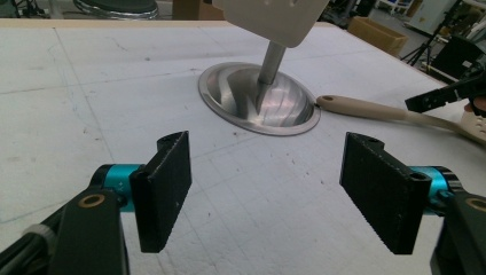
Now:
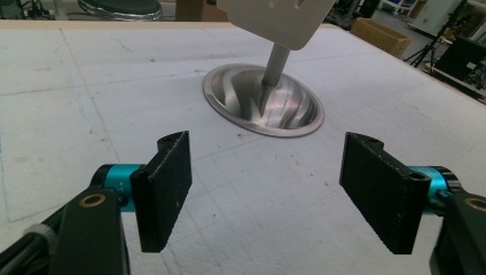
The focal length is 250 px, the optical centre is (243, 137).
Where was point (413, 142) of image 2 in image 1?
[409, 140]
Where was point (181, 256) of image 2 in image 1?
[176, 255]
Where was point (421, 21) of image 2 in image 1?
[417, 19]
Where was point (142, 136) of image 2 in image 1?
[137, 136]
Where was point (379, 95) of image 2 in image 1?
[376, 93]
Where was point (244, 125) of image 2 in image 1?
[240, 124]
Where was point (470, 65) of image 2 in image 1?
[466, 64]
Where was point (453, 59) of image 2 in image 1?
[449, 57]
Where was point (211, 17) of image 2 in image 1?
[208, 16]
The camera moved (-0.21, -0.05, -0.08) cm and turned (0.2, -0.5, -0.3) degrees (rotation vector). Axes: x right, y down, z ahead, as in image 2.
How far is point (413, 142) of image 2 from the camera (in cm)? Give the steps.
Same point in image 1: (409, 140)
Lens distortion: small
With the camera's turn undone = (409, 140) rotated by (-0.2, 0.5, 0.3) degrees = (412, 142)
Shift in x = 412 - 413 = -1 px, too small to triangulate
Depth by eye ≈ 30.7 cm
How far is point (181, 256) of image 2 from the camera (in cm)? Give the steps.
Same point in image 1: (176, 255)
Lens distortion: small
With the camera's turn undone = (176, 255) rotated by (-0.2, 0.5, 0.3) degrees = (178, 255)
Shift in x = 178 - 181 = -3 px, too small to triangulate
Depth by eye ≈ 14.7 cm
